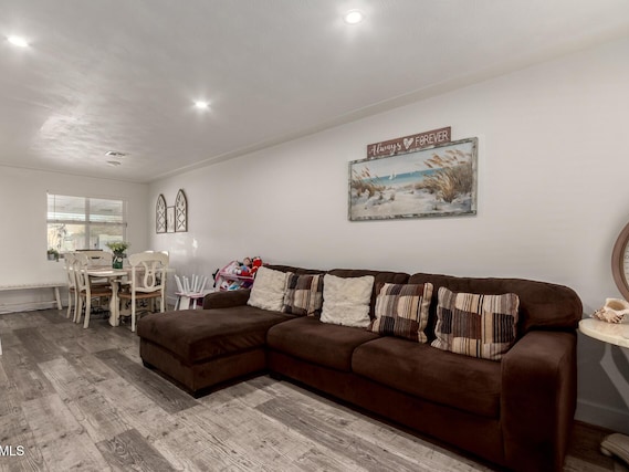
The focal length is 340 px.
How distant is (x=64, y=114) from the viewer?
3136 mm

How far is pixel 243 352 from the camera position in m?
2.76

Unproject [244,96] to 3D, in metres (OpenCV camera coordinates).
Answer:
(-0.59, -1.17, 2.87)

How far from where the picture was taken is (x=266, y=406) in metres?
2.40

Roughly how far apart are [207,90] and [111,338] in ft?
10.1

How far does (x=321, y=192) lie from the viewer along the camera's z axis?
3.75 meters

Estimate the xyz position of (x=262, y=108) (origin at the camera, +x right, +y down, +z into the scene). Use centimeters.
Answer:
(-48, -117, 315)

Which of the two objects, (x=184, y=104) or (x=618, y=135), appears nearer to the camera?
(x=618, y=135)

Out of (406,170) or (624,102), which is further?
(406,170)

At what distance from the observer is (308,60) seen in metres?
2.32

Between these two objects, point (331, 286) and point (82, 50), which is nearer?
point (82, 50)

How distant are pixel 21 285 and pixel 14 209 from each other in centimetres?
122

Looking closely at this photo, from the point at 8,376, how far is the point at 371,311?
10.2ft

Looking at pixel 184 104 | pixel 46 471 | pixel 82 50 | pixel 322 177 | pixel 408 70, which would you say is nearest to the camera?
pixel 46 471

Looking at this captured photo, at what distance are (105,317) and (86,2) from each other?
454cm

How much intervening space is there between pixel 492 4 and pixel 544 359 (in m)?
1.77

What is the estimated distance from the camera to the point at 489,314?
2.14 m

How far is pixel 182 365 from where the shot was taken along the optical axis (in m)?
2.55

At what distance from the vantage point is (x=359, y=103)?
3.05 metres

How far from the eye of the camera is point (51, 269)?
563cm

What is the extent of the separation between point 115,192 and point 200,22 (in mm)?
5570

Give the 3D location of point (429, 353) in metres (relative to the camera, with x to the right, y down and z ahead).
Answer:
(0.70, 0.71, 2.13)

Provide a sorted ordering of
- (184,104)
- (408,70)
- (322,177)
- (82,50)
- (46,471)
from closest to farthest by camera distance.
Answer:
(46,471) → (82,50) → (408,70) → (184,104) → (322,177)
